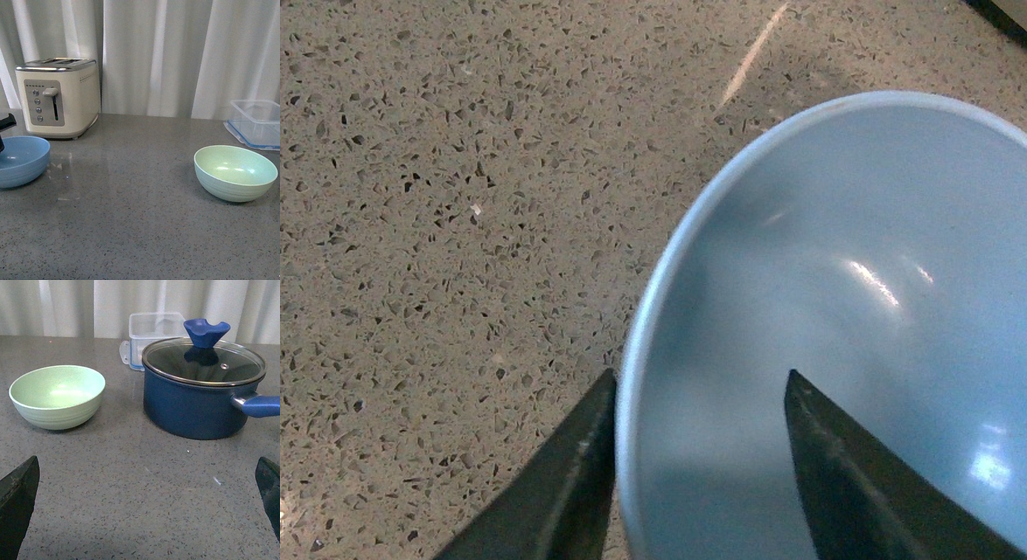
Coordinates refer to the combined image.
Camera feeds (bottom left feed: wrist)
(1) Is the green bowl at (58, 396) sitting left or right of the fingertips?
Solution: Left
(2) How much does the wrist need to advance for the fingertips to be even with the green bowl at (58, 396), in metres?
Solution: Roughly 0.299 metres
